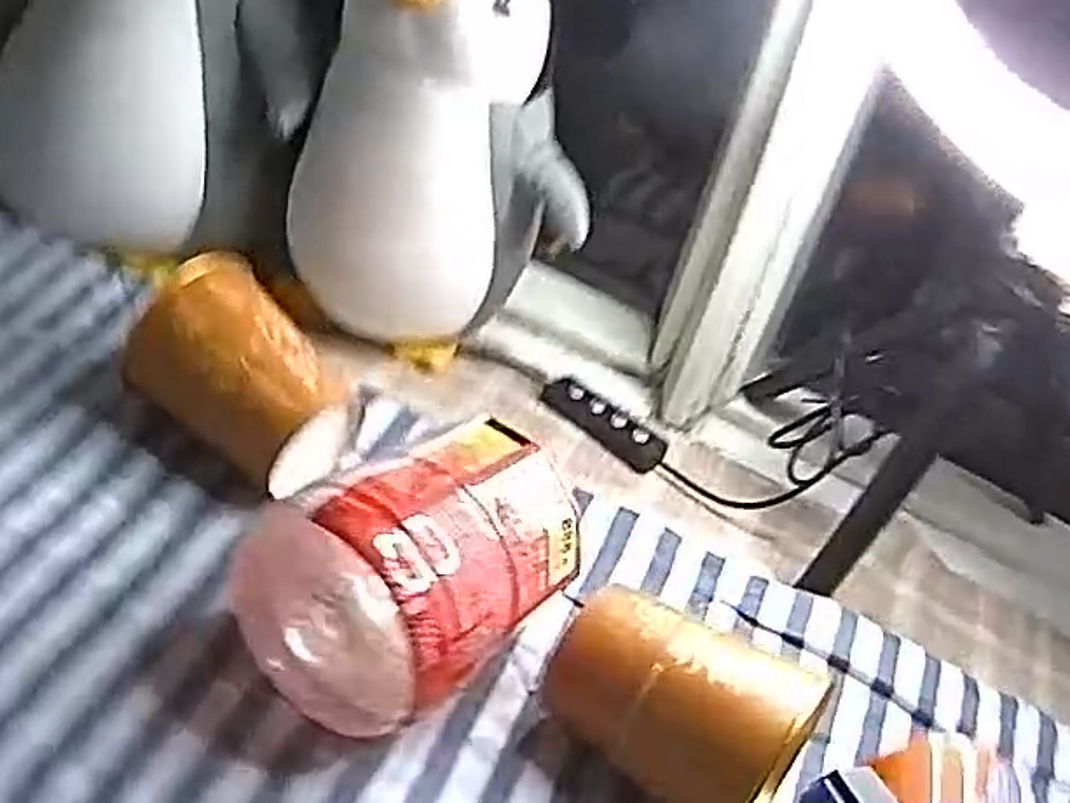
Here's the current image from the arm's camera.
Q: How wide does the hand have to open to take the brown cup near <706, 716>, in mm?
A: Maybe 58 millimetres.
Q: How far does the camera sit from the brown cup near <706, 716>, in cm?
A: It's roughly 33.4 centimetres from the lens.
